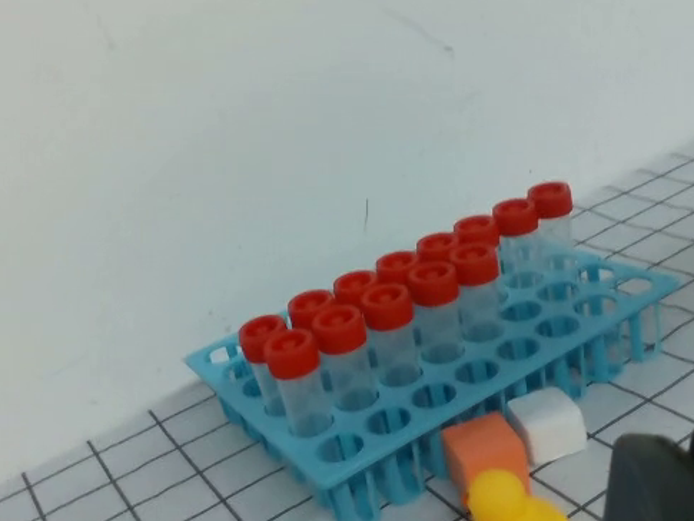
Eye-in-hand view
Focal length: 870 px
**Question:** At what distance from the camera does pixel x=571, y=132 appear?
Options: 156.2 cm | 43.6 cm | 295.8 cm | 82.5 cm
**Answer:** 82.5 cm

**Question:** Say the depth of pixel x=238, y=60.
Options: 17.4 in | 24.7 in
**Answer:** 24.7 in

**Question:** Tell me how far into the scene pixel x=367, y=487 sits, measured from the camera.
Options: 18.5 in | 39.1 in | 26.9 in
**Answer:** 18.5 in

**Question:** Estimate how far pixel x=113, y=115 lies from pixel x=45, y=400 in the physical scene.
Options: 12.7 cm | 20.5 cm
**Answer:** 20.5 cm

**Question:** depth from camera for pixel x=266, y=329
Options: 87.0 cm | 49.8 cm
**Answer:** 49.8 cm

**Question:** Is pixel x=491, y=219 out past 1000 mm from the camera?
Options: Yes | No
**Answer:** No

